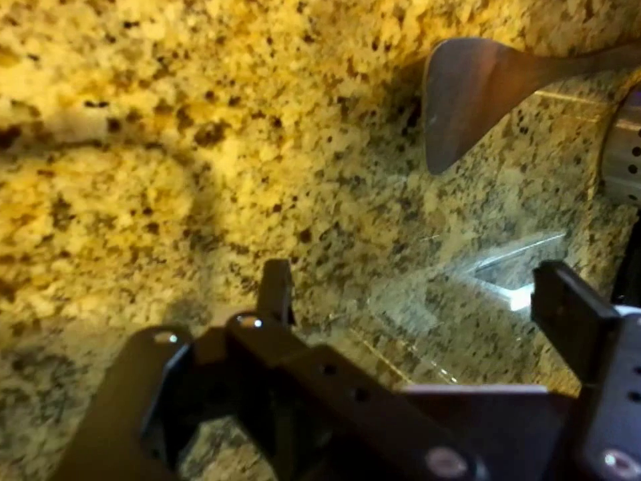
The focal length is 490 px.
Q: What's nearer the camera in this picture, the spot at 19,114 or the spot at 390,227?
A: the spot at 19,114
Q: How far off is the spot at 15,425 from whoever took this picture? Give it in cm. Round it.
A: 23 cm
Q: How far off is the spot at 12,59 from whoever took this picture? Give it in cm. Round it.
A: 18 cm
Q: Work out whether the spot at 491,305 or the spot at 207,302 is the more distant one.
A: the spot at 491,305
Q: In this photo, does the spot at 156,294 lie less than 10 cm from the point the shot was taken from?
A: no
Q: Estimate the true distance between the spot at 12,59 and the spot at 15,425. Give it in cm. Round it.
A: 16 cm
